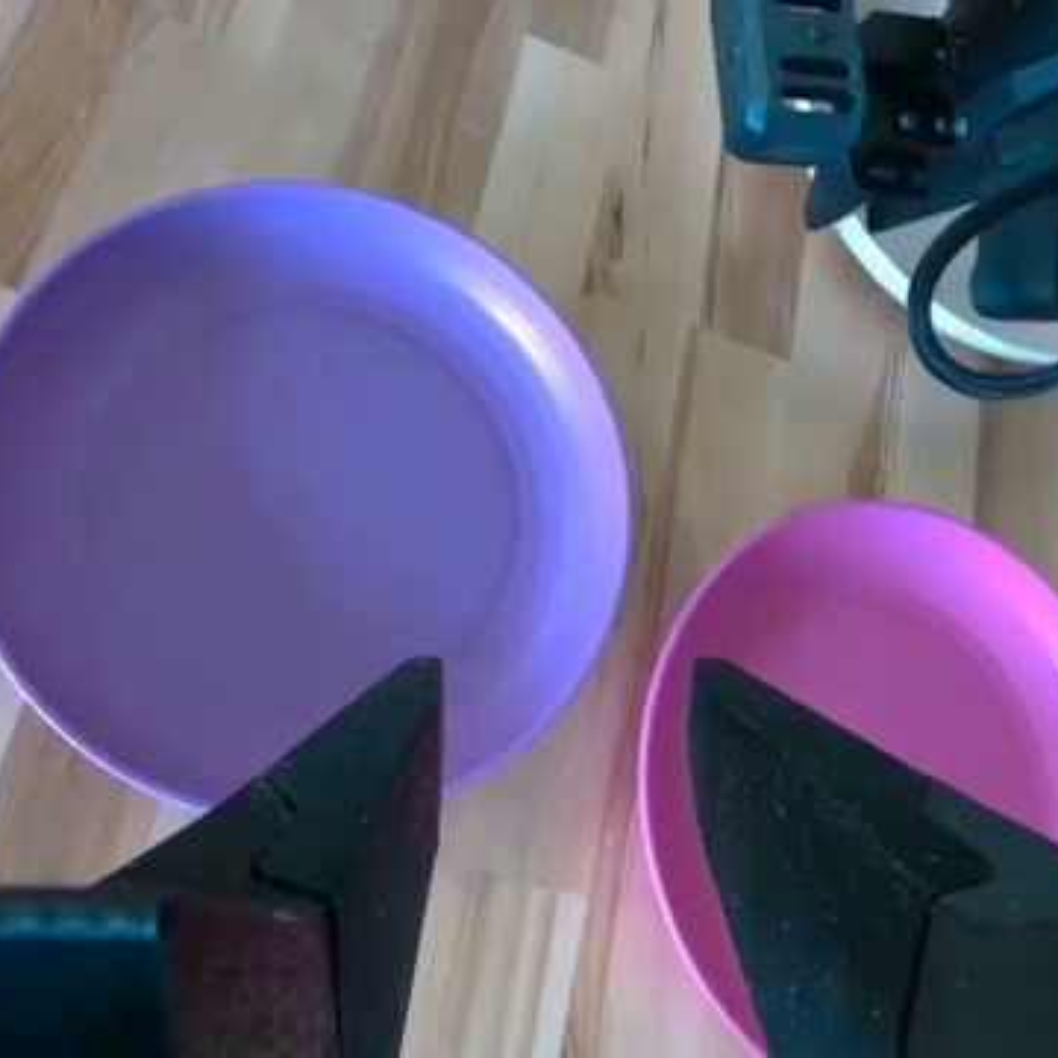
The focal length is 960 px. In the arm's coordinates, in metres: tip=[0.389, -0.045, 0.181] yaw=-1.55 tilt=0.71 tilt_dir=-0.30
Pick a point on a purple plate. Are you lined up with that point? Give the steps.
Purple plate: at (292, 474)
Going straight down, the gripper lands at: (359, 797)
Error right in the picture ≈ -0.026 m
Error up in the picture ≈ 0.099 m
Picture right, in the arm's axes = (cos(yaw), sin(yaw)) = (cos(-1.55), sin(-1.55)) = (0.021, -1.000)
Picture up, in the arm's axes = (-sin(yaw), cos(yaw)) = (1.000, 0.021)
Move = error right * picture right + error up * picture up = -0.026 * (0.021, -1.000) + 0.099 * (1.000, 0.021) = (0.098, 0.028) m
Target = tip + move = (0.389, -0.045) + (0.098, 0.028) = (0.487, -0.017) m
Length of the move = sqrt(0.098^2 + 0.028^2) = 0.102 m
Lined up (within 0.02 m)? 0.102 >= 0.02, so no
